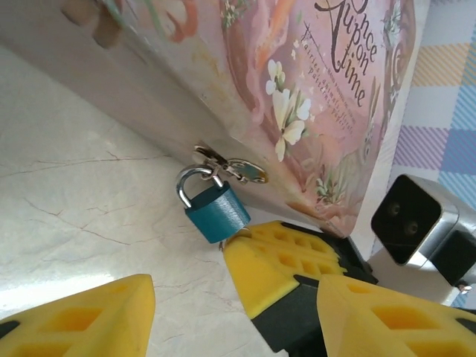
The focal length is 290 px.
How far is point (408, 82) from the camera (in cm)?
56.8
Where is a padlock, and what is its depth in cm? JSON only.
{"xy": [217, 212], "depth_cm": 13.6}
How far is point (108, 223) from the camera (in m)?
0.158
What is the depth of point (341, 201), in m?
0.172
